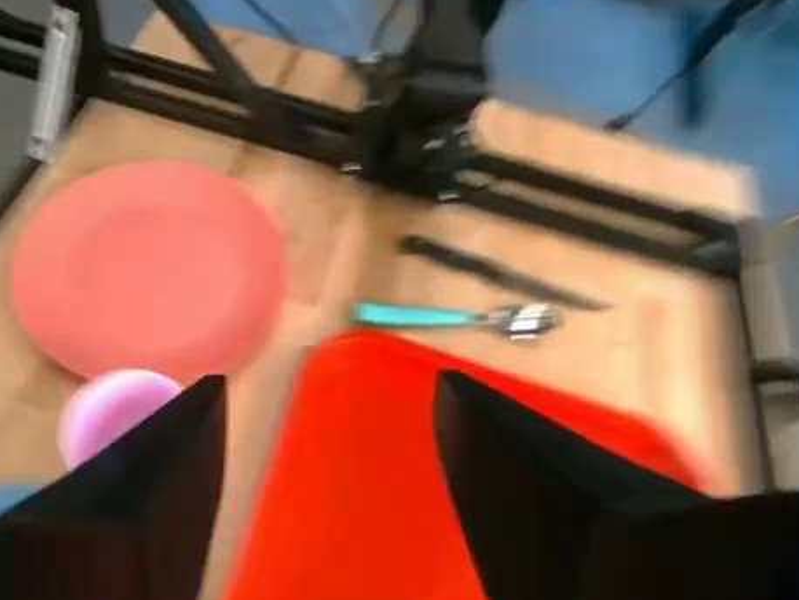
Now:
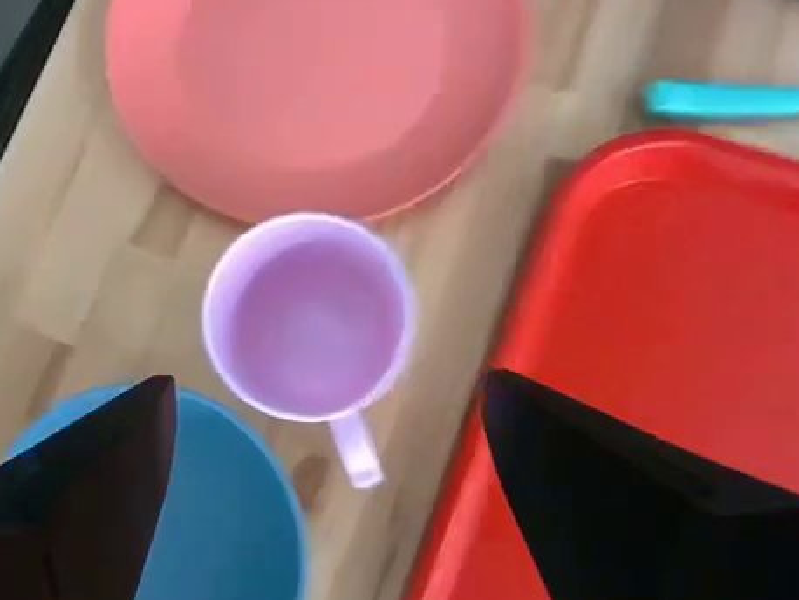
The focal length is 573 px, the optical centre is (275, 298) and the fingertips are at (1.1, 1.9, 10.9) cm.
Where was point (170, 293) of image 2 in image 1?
[39, 436]
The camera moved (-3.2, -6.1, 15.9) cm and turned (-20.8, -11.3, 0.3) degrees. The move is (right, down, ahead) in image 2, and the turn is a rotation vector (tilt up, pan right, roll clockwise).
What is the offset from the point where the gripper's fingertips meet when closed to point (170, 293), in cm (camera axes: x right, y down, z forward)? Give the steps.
In image 1: (39, 436)
Lens distortion: small
Corrected for the turn = (39, 436) rotated by (20.8, 11.3, -0.3) degrees = (167, 223)
Shift in y = 223 - 293 = -70 px
Pixels from centre = 223 - 298 = -75 px
Depth = (focal length × move down - pixels from centre × move ahead) / shift = (573 × (-6.1) - (-75) × 15.9) / (-70) = (-3495.3 - (-1192.5)) / (-70) = -2302.8 / (-70) = 32.9 cm
Right of the camera = (x - centre x) × depth / focal length = (170 - 275) × 32.9 / 573 = -6.0 cm
Down from the camera = (y - centre y) × depth / focal length = (293 - 298) × 32.9 / 573 = -0.3 cm
Offset = (right, down, depth) - fingertips = (-6.0, -0.3, 32.9) - (1.1, 1.9, 10.9) = (-7.1, -2.2, 22.0) cm
Would the fingertips close on that exact spot? no
